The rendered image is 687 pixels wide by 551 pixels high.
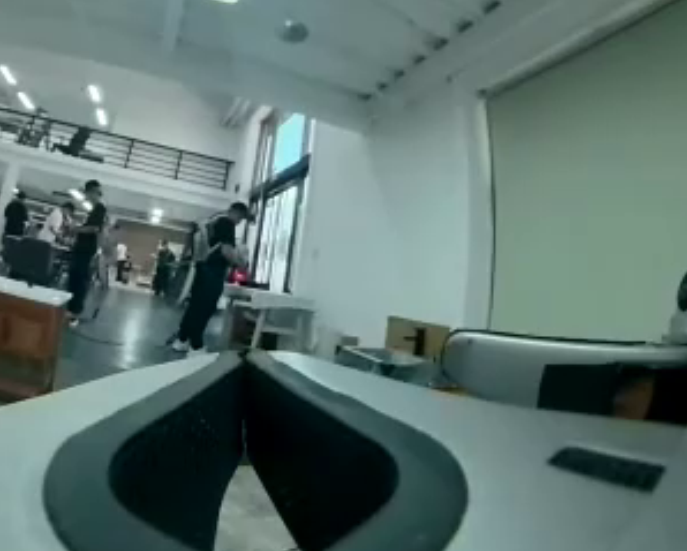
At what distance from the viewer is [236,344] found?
389.3cm

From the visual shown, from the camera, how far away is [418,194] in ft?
8.524

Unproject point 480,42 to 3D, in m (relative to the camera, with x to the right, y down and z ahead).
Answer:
(0.972, -1.400, 1.956)

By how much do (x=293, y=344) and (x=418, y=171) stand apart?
1.984 metres

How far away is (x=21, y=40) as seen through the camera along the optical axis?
56.99 inches

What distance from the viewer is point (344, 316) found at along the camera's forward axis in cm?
323.0

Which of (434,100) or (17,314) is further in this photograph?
(434,100)

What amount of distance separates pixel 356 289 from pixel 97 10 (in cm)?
309.7

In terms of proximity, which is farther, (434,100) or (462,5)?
(434,100)

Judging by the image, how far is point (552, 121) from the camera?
6.348 ft

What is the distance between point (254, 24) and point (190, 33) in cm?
52.6

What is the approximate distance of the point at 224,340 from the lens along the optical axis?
387.9 centimetres

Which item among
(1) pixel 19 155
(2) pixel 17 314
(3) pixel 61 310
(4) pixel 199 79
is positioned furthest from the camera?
(1) pixel 19 155

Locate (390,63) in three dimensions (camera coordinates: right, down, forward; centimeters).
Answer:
(45.2, -160.1, 245.4)

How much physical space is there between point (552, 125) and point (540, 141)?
0.118m

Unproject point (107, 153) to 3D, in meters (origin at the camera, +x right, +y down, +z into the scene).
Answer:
(-2.994, -1.480, 3.577)

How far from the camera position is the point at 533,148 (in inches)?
80.76

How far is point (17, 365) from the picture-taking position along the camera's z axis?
1.710 metres

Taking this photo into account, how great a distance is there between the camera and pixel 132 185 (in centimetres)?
380.3

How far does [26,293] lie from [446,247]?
268.3cm

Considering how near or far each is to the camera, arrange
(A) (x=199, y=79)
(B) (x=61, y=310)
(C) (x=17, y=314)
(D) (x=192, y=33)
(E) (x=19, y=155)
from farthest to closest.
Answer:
(E) (x=19, y=155), (A) (x=199, y=79), (D) (x=192, y=33), (B) (x=61, y=310), (C) (x=17, y=314)

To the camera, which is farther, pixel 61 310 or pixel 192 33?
pixel 192 33

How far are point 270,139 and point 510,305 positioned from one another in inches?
162.64
